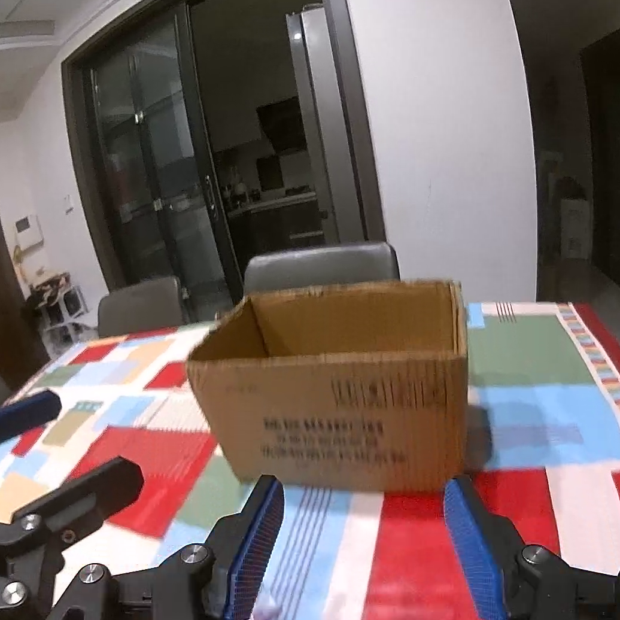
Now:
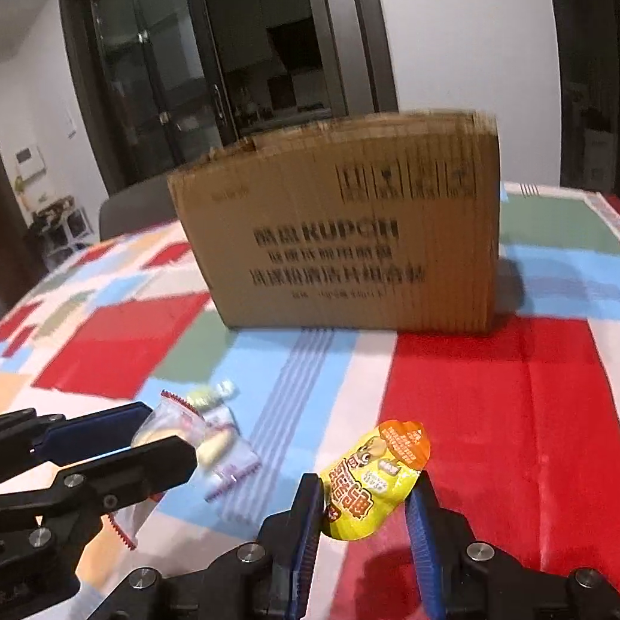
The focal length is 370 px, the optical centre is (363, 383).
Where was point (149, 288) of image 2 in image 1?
[158, 416]
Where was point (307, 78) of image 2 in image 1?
[294, 160]
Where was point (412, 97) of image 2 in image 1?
[394, 191]
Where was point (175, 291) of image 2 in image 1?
[184, 426]
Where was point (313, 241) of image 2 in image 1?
[313, 431]
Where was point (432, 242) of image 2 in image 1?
[411, 437]
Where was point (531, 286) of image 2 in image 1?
[498, 436]
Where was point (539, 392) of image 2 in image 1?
hidden
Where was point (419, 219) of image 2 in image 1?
[400, 422]
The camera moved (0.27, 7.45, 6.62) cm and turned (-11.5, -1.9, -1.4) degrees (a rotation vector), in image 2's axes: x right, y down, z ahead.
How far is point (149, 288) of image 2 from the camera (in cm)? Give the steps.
In image 1: (158, 416)
Lens distortion: too large to triangulate
Depth ≈ 44.9 cm
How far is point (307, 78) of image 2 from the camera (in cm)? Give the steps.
In image 1: (294, 160)
Lens distortion: too large to triangulate
Depth ≈ 269.6 cm
